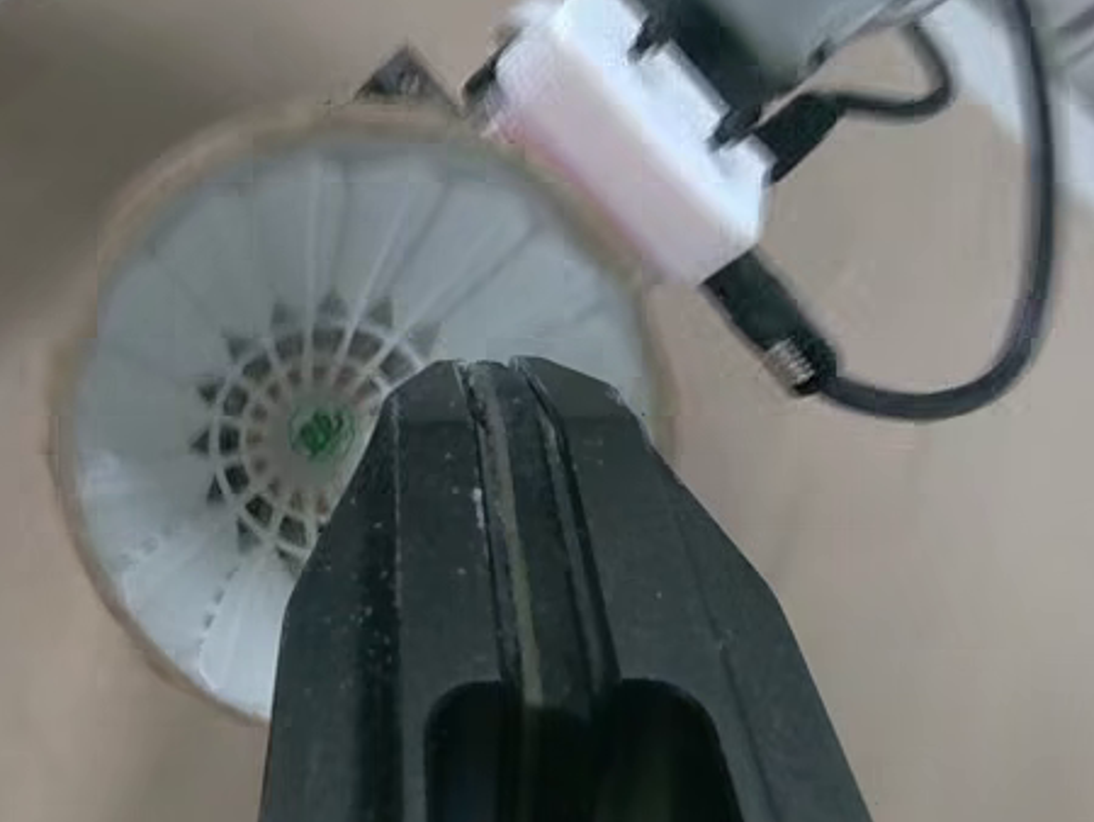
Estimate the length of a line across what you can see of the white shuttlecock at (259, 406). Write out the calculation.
Actual size ≈ 7.5 cm
Edge pixels: (72, 537), (565, 194)
Size in the image = √((565 − 72)² + (537 − 194)²) = 601 px
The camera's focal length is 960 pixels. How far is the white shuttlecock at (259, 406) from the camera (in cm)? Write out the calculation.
Depth = focal length × actual size / size in the image = 960 × 7.5 / 601 = 12.0 cm
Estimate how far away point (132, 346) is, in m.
0.12
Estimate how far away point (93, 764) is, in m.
0.18
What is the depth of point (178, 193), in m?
0.12
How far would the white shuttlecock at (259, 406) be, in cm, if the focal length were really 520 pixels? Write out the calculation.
Depth = focal length × actual size / size in the image = 520 × 7.5 / 601 = 6.5 cm
